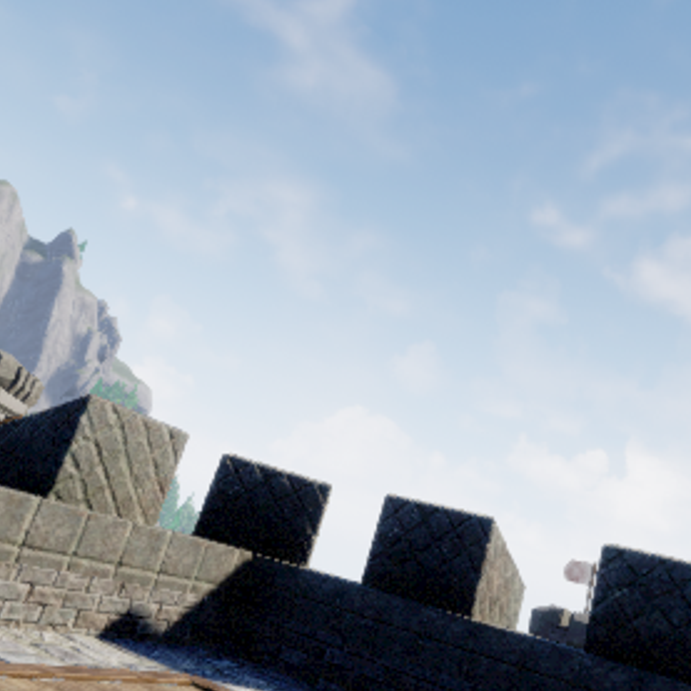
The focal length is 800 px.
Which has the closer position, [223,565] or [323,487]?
[223,565]

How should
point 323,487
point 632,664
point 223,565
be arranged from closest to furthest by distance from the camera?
point 632,664, point 223,565, point 323,487

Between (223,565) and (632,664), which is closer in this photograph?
(632,664)

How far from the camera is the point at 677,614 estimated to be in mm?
6880

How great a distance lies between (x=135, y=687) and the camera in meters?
6.13

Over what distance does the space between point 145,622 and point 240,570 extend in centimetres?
126

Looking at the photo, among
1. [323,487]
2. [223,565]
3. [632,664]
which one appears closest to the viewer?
[632,664]

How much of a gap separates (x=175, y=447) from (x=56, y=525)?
1.58m

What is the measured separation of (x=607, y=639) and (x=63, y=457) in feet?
17.0

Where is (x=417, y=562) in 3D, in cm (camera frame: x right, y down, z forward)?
(82, 225, 844)

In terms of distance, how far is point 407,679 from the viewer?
306 inches

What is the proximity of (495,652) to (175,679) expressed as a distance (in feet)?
9.22

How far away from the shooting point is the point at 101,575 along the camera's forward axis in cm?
774

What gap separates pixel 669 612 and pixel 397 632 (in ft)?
8.56

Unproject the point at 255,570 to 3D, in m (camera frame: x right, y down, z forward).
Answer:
(-0.91, 2.48, 9.22)

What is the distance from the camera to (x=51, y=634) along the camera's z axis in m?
7.27

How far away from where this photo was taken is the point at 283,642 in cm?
869

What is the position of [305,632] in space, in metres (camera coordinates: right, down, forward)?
(-0.34, 2.96, 8.59)

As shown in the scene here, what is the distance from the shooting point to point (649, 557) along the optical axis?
718 centimetres

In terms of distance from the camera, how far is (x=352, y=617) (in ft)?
27.4

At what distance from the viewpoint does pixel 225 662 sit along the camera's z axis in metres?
8.28

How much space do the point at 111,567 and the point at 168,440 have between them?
1.35 meters
